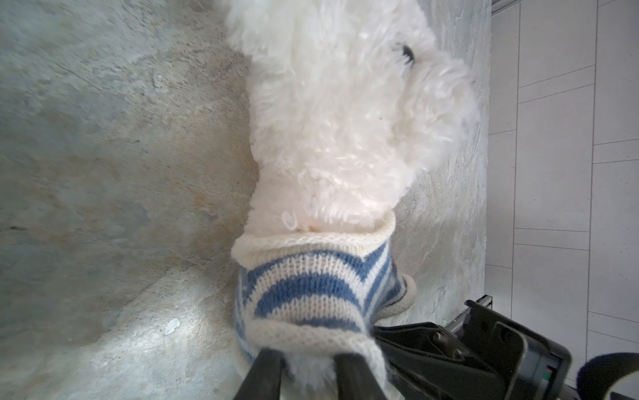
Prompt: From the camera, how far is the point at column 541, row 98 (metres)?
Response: Roughly 0.540 m

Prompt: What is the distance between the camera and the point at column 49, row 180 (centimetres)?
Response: Roughly 10.3 cm

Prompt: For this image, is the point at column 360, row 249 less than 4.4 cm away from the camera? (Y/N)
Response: N

